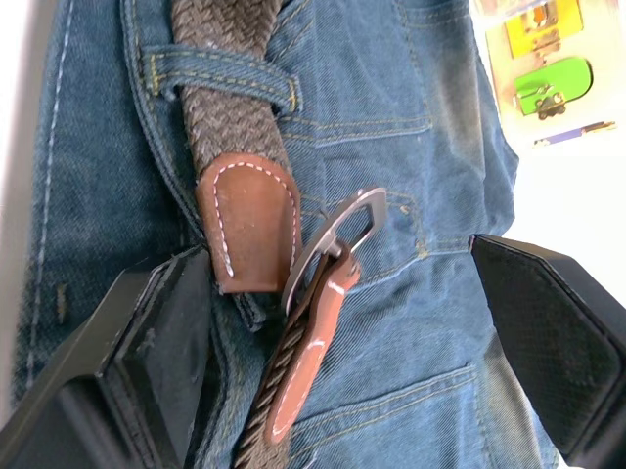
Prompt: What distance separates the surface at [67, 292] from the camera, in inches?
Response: 3.3 inches or so.

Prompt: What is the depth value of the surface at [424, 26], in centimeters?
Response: Somewhere near 25.0 centimeters.

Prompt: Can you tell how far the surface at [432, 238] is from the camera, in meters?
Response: I'd estimate 0.197 meters.

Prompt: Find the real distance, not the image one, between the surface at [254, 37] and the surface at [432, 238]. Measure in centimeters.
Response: Roughly 13.1 centimeters.

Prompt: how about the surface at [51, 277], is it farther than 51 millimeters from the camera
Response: yes

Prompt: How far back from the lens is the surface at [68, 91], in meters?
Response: Maybe 0.090 meters.

